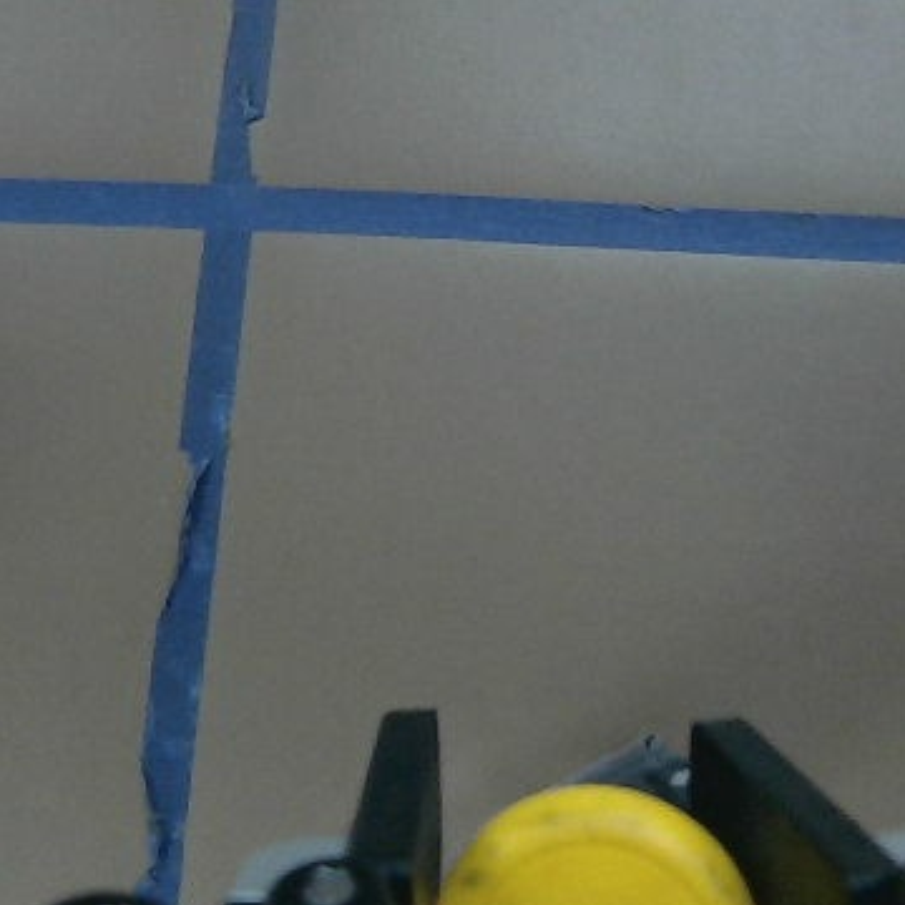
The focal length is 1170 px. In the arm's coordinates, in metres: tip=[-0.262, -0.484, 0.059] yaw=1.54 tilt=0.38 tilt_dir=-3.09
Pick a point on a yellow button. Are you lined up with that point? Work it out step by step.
Yellow button: at (581, 873)
Going straight down, the gripper lands at: (568, 780)
Error right in the picture: about 0.000 m
Error up in the picture: about -0.008 m
Picture right, in the arm's axes = (cos(yaw), sin(yaw)) = (cos(1.54), sin(1.54)) = (0.031, 1.000)
Picture up, in the arm's axes = (-sin(yaw), cos(yaw)) = (-1.000, 0.031)
Move = error right * picture right + error up * picture up = 0.000 * (0.031, 1.000) + (-0.008) * (-1.000, 0.031) = (0.008, 0.000) m
New position = tip + move = (-0.262, -0.484) + (0.008, 0.000) = (-0.254, -0.484) m
Length of the move = sqrt(0.008^2 + 0.000^2) = 0.008 m
Lined up (within 0.02 m)? 0.008 < 0.02, so yes
